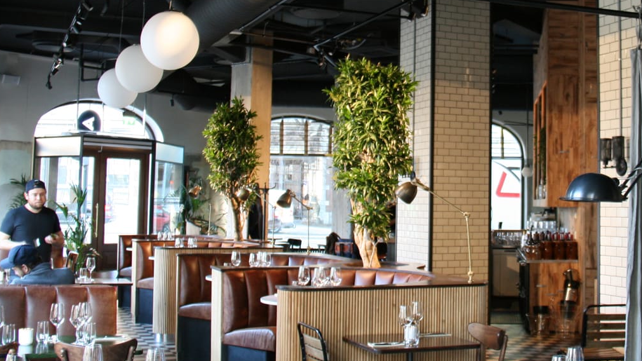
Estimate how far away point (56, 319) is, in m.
5.660
